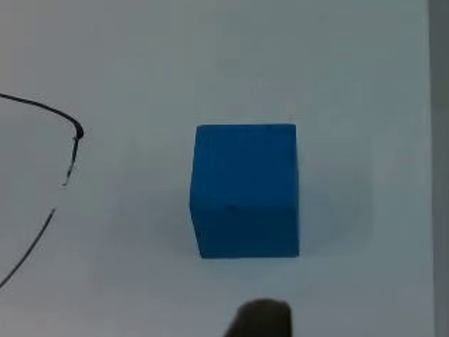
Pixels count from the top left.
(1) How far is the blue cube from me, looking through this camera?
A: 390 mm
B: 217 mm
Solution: A
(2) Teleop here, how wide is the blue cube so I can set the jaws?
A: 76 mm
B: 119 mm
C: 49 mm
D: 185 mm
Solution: C
